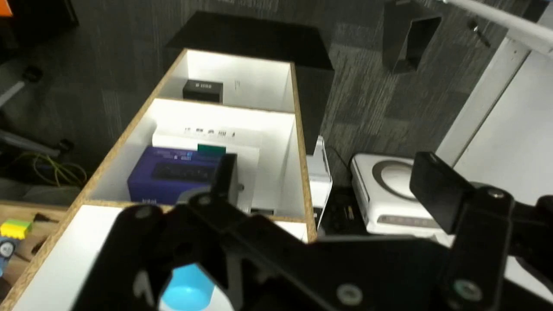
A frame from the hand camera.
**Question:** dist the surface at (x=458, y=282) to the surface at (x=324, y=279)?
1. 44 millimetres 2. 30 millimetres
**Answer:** 2

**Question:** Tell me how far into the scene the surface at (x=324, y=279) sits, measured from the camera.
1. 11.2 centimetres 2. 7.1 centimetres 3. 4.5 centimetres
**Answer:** 2

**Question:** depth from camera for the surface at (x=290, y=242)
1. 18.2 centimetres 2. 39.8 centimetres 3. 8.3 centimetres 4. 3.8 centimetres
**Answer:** 3

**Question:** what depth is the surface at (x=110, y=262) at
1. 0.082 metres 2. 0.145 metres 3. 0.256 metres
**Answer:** 1

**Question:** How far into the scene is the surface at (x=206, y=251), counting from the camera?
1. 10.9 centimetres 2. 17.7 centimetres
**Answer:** 1

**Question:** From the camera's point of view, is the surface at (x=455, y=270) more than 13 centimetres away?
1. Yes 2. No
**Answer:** 2

